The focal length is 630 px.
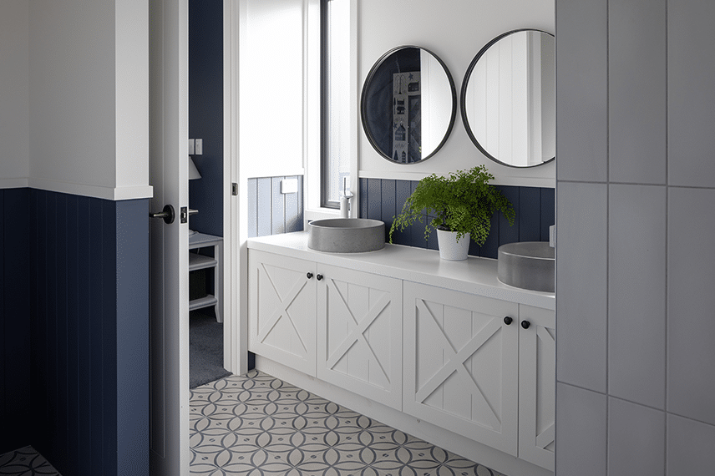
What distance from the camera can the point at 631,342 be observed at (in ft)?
3.33

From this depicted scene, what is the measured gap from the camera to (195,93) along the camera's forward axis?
4.49 metres

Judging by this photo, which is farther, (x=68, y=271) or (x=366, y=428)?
(x=366, y=428)

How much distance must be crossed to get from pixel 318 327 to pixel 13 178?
1475 millimetres

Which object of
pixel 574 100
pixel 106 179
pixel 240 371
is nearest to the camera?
pixel 574 100

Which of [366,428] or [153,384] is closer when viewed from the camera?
[153,384]

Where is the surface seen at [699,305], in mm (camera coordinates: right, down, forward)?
(514, 101, 944)

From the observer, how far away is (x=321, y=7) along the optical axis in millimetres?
3666

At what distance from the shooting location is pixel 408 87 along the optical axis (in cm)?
313

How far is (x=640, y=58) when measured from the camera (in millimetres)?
977

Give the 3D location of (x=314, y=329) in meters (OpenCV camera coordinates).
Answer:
(-0.21, 0.45, 3.10)

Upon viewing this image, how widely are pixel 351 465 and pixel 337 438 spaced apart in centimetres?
25

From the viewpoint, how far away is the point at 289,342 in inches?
128

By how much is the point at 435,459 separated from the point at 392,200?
4.27 feet

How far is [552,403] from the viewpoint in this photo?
7.18ft

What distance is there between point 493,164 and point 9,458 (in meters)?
2.36

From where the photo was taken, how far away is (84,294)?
85.8 inches

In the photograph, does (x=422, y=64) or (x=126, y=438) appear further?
(x=422, y=64)

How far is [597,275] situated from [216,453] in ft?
6.67

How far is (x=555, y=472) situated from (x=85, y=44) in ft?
6.24

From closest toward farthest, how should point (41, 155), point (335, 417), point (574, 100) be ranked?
point (574, 100) → point (41, 155) → point (335, 417)

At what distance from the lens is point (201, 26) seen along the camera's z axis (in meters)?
4.46

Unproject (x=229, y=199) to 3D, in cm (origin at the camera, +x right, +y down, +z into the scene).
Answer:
(-70, -21, 341)
